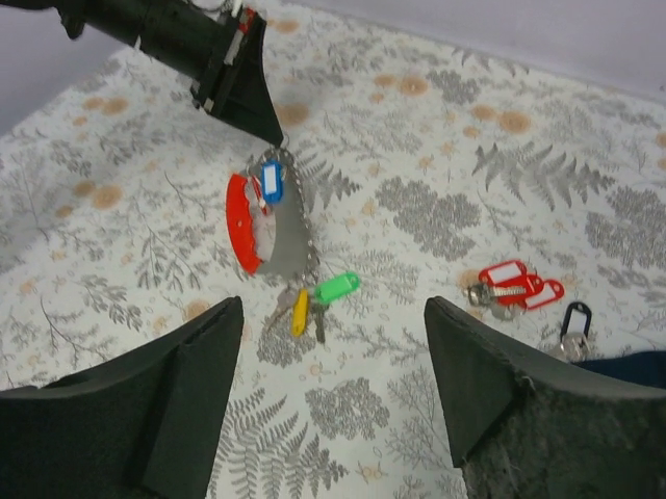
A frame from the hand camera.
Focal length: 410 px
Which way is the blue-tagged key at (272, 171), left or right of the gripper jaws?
Left
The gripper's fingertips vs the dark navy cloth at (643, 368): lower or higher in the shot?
Higher
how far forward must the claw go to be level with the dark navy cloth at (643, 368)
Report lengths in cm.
6cm
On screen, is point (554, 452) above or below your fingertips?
Below
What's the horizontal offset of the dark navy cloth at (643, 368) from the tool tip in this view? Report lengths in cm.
25cm to the right
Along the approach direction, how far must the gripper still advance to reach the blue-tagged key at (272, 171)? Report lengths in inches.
11in
